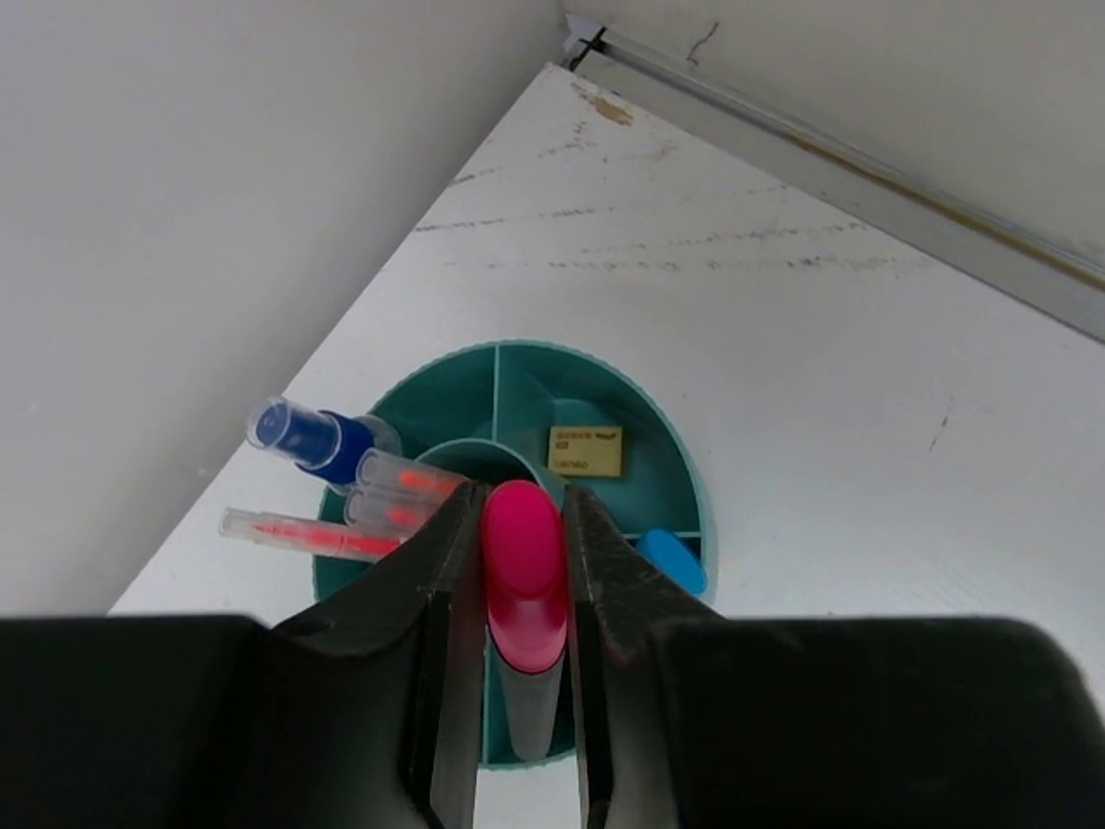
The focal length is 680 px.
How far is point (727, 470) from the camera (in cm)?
31.1
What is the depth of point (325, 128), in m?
0.361
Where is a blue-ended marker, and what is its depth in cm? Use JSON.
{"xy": [328, 444], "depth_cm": 21.6}
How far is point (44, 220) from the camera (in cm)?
29.1
